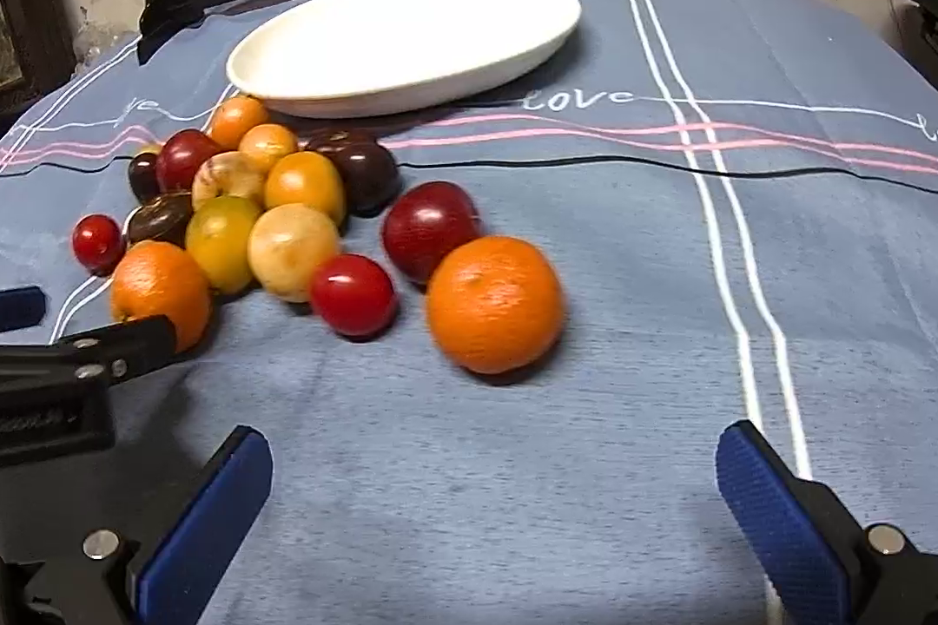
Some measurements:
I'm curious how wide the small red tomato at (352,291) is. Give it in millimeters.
32
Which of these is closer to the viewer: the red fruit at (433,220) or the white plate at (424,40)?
red fruit
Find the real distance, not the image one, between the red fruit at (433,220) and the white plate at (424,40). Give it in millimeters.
250
